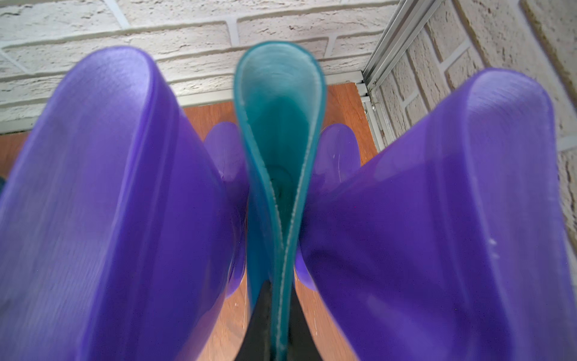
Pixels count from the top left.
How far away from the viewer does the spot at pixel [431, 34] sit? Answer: The spot at pixel [431, 34] sits 0.299 m from the camera.
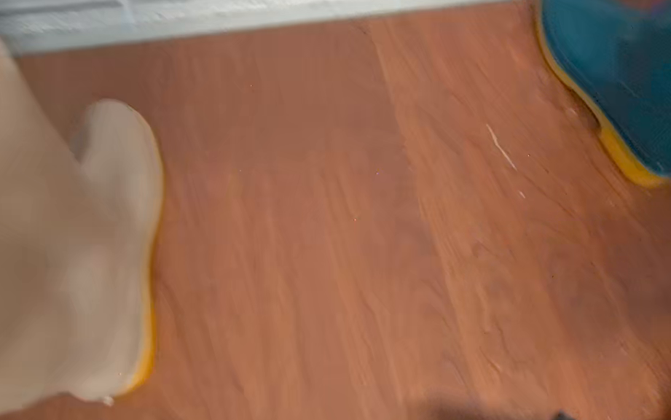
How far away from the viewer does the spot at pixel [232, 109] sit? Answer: The spot at pixel [232, 109] sits 0.520 m from the camera.
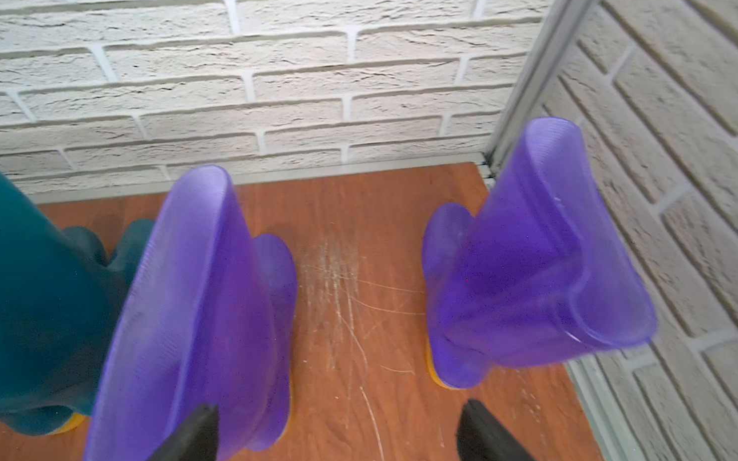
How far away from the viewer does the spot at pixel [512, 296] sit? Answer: The spot at pixel [512, 296] sits 0.247 m from the camera.
